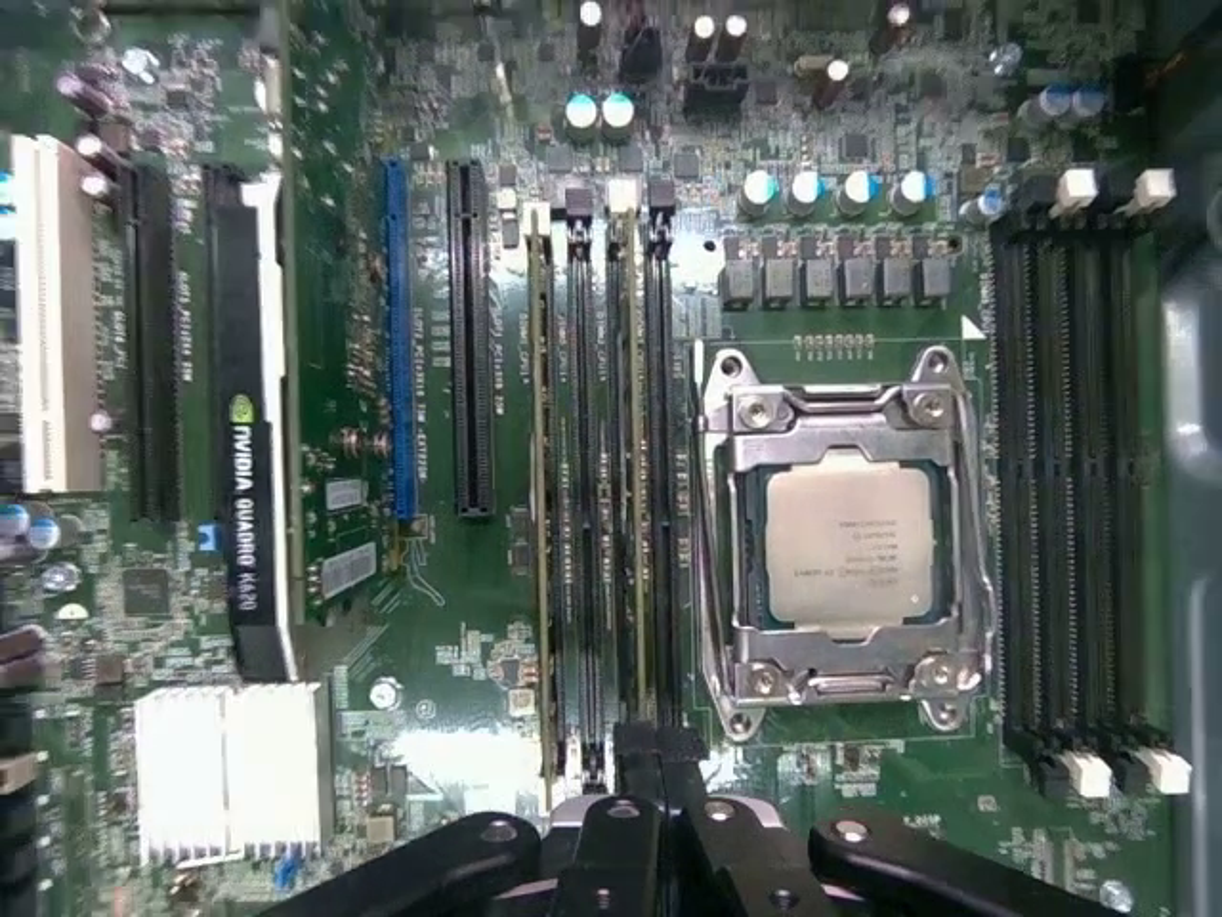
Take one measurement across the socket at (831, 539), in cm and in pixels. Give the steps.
True size ≈ 7.5 cm
Endpoints: (699, 542), (984, 536)
Size in pixels = sqrt((984 - 699)^2 + (542 - 536)^2) = 285 px
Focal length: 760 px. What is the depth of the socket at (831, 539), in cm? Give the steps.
Distance from the camera = focal length * true size / size in pixels = 760 * 7.5 / 285 = 20.0 cm
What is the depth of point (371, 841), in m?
0.196
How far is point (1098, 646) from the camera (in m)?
0.200
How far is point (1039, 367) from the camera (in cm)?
20.1
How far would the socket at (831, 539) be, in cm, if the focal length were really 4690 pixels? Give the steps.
Distance from the camera = focal length * true size / size in pixels = 4690 * 7.5 / 285 = 123.4 cm
